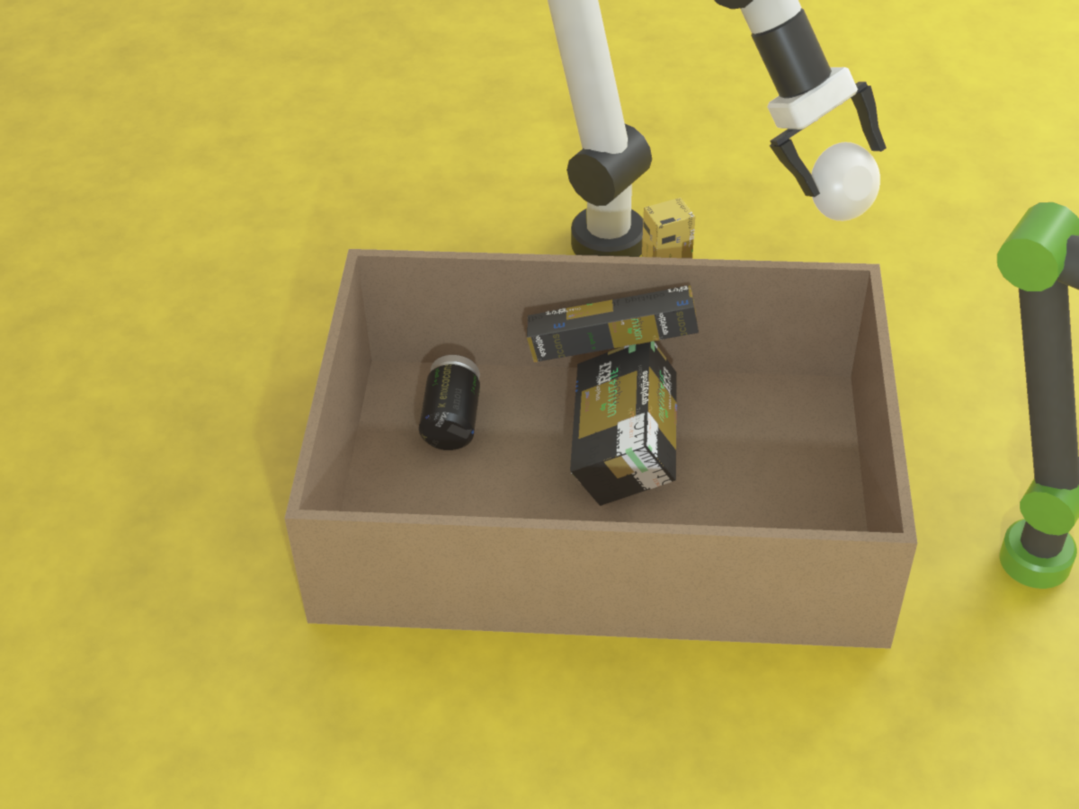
In this image, the depth of the box at column 611, row 324 is roughly one hundred sixty-nine centimetres.
Along the camera's viewing axis, the surface at column 498, row 680 is one hundred fifty-two centimetres out.
The depth of the surface at column 186, row 302 is one hundred ninety-three centimetres.
From where the picture was taken, the jar at column 450, row 403 is about one hundred seventy-one centimetres away.
The camera is separated from the bowl at column 845, row 181 by one hundred sixty-five centimetres.
distance from the jar at column 450, row 403 to the bowl at column 845, row 181 is roughly fifty centimetres
By my estimate, the surface at column 628, row 587 is one hundred fifty centimetres from the camera.
